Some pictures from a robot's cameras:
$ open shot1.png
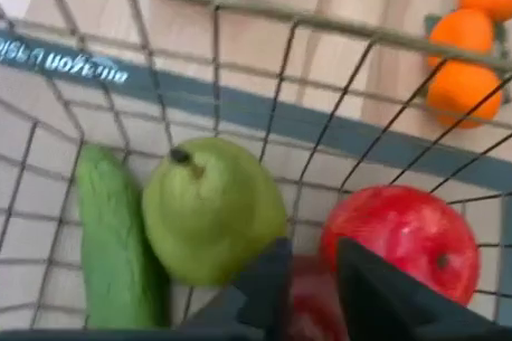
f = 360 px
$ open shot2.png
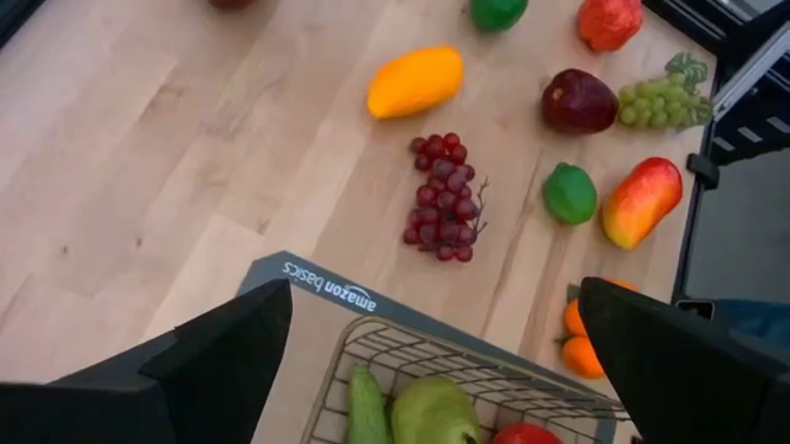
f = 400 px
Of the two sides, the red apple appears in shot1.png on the right.
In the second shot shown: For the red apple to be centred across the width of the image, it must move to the left.
